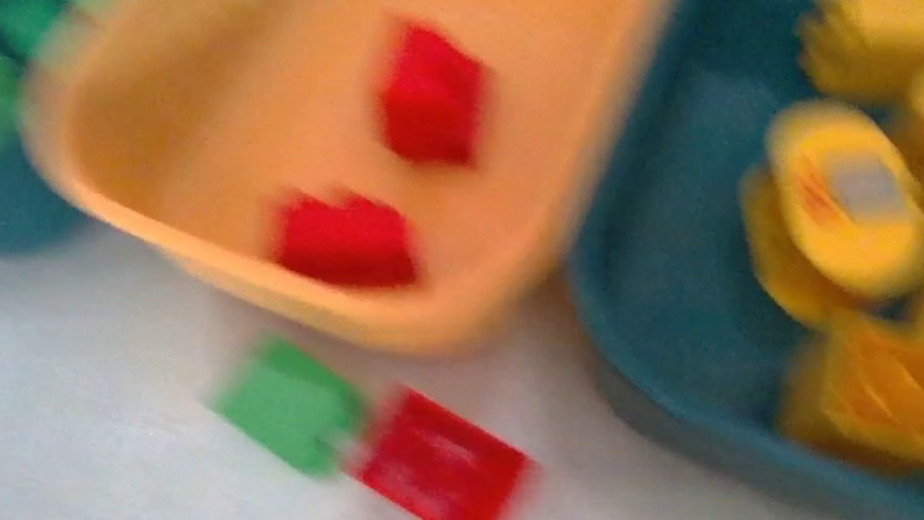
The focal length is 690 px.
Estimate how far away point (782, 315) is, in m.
0.237
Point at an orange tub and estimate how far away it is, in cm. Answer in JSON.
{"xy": [213, 97], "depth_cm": 27.0}
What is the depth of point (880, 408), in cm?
18.5
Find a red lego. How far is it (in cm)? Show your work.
Location: (433, 97)
Opposite edges: (421, 161), (442, 35)
Apparent span = √((442 - 421)² + (161 - 35)²) = 128 px
Real span ≈ 4.4 cm
Depth = focal length · real span / apparent span = 690 · 4.4 / 128 = 23.7 cm
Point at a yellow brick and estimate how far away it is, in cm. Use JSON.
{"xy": [873, 399], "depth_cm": 18.6}
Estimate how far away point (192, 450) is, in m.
0.234
